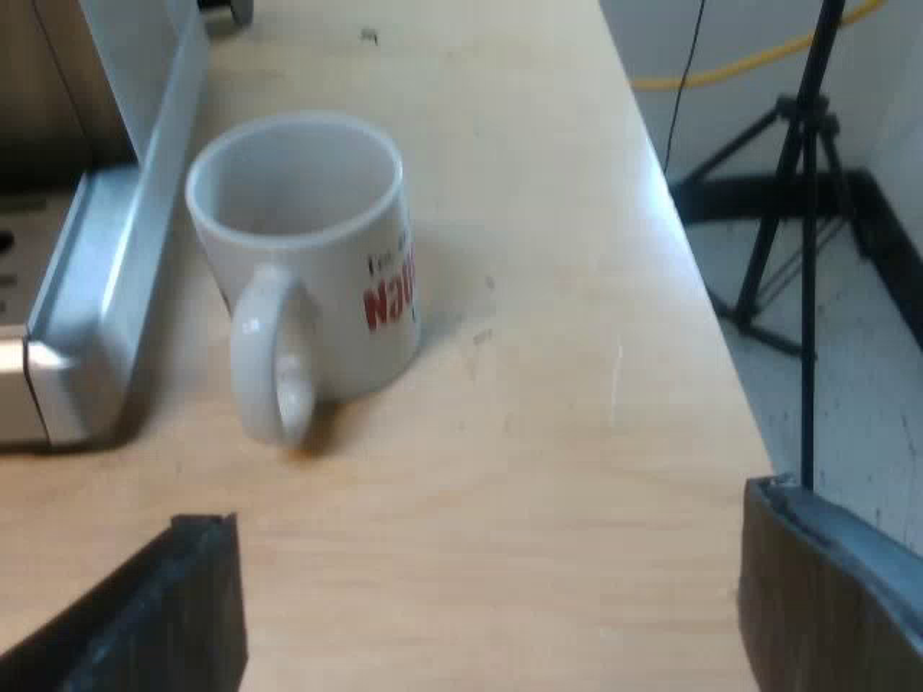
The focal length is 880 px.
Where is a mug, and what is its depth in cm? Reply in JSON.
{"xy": [310, 267], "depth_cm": 32.0}
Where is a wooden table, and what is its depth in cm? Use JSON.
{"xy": [563, 418], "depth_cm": 37.6}
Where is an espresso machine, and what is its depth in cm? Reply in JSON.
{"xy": [87, 289], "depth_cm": 35.9}
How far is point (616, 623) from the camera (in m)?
0.314
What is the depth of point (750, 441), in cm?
36.6
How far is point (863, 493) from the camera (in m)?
1.281
